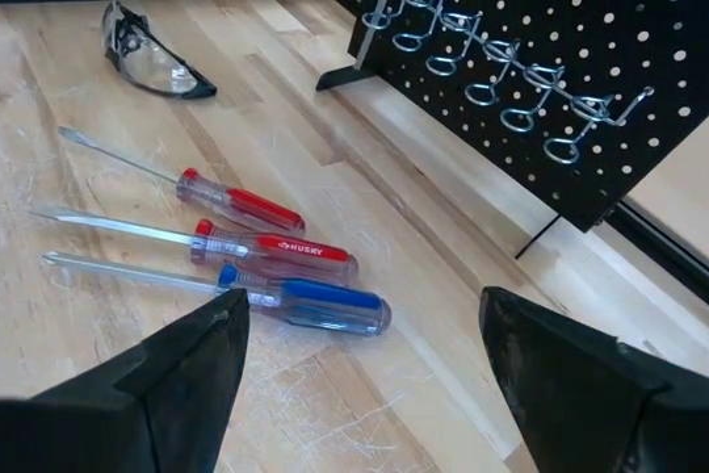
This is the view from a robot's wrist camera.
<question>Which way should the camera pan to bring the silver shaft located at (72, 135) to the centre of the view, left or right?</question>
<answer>left</answer>
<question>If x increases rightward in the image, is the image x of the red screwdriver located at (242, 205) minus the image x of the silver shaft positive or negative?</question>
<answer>positive</answer>
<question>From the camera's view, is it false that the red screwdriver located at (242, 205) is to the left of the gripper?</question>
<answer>no</answer>
